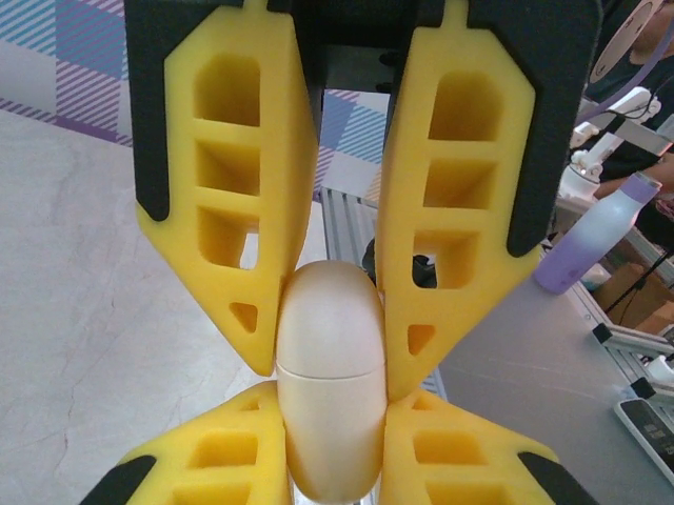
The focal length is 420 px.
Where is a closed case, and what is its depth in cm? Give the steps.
Position in the image: (329, 442)
Opposite edges: (277, 383), (385, 380)
Span in pixels = sqrt((385 - 277)**2 + (383 - 380)**2) = 108 px
Real span ~ 1.9 cm
Depth = focal length * real span / span in pixels = 420 * 1.9 / 108 = 7.4 cm
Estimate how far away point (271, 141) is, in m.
0.064
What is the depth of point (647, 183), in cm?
65.2
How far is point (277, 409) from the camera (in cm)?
7.3
